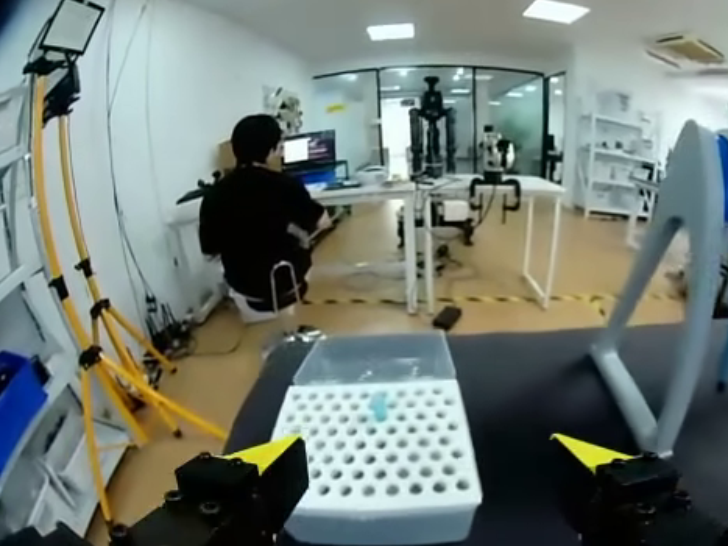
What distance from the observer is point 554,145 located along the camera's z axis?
4.750m

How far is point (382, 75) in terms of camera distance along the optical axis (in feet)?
16.301

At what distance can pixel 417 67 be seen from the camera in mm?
4755

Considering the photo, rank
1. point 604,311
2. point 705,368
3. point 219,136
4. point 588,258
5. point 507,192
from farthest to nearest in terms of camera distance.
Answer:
point 219,136
point 588,258
point 604,311
point 507,192
point 705,368

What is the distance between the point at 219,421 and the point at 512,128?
5.680m

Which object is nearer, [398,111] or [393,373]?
[393,373]

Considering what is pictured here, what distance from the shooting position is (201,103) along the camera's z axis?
241.8 cm

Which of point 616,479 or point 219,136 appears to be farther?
point 219,136

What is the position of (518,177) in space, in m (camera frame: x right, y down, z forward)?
(0.927, -0.628, 1.851)

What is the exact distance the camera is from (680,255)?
2349mm

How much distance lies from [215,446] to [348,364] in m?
1.184

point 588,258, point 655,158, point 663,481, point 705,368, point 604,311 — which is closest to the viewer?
point 663,481

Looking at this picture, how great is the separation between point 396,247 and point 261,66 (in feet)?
9.244

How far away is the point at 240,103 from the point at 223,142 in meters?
0.763

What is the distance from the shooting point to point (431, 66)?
15.412 feet

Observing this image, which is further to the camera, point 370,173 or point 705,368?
point 370,173

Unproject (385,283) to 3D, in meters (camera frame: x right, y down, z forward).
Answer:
(0.154, 0.072, 2.334)

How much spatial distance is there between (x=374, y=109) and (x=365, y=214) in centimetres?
224.1

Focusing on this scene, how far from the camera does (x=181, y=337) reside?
76.14 inches

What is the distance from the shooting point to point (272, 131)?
1304 mm

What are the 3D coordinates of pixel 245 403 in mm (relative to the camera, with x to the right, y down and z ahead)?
(-130, 131, 316)

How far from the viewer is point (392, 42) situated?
4.208 m

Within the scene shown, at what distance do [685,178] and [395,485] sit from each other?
11.42 inches
